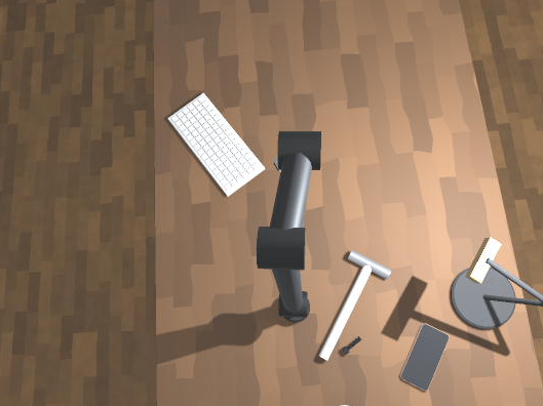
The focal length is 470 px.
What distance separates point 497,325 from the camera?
44.90 inches

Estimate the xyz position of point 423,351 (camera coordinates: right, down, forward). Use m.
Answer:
(0.369, 0.361, 1.146)

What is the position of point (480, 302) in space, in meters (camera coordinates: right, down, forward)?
(0.513, 0.245, 1.156)

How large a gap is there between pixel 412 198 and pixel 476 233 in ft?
0.604

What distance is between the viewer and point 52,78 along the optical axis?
2400mm

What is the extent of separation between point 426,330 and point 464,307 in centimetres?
10.9

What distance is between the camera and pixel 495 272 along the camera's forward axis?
46.17 inches

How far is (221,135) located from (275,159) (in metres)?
0.544

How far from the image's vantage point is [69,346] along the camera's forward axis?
203.0 cm

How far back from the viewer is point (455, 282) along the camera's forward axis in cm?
117.6

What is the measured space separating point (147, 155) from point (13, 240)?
0.729 metres

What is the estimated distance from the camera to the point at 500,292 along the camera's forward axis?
115.9cm

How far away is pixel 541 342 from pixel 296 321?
4.170ft

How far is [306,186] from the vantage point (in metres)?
0.661

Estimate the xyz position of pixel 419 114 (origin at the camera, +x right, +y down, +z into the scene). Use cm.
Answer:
(41.3, -24.9, 132.0)

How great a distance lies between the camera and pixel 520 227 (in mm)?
2010

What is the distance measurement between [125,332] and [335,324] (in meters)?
1.192

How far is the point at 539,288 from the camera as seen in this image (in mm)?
1938
